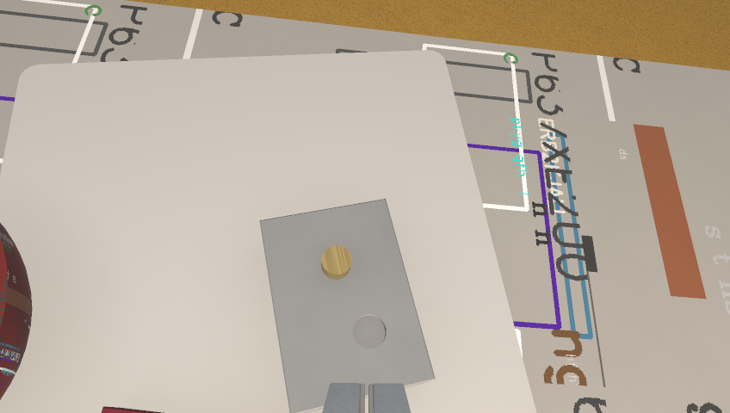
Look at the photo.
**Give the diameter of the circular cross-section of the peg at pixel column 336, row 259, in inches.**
0.5

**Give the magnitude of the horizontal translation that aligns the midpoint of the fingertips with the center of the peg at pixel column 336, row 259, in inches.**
2.3

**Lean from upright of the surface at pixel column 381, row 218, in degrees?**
90

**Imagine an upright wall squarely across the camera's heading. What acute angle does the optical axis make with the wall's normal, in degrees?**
65

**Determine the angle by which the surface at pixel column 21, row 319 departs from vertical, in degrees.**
12

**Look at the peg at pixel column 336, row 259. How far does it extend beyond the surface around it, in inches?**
0.3

